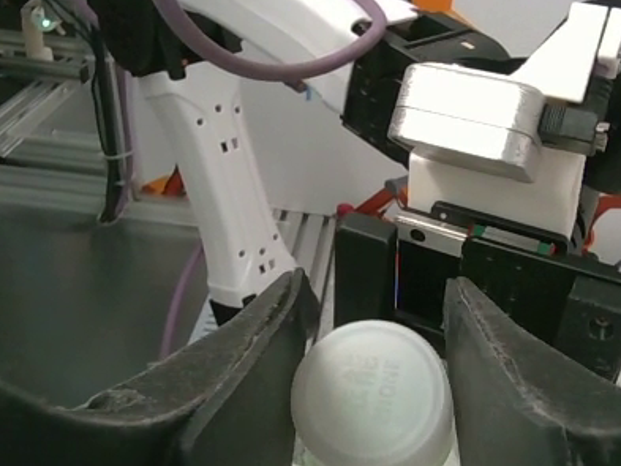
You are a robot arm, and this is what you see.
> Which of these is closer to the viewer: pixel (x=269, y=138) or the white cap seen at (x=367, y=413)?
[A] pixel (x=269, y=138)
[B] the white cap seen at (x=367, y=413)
B
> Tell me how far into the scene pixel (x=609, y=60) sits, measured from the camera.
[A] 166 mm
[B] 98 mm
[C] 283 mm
A
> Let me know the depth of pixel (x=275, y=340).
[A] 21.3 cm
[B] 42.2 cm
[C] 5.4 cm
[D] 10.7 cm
D
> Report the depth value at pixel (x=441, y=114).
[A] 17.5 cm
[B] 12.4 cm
A
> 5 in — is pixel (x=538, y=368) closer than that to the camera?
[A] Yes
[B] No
A
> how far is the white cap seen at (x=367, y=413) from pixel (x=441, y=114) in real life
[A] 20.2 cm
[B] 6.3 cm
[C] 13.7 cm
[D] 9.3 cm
D
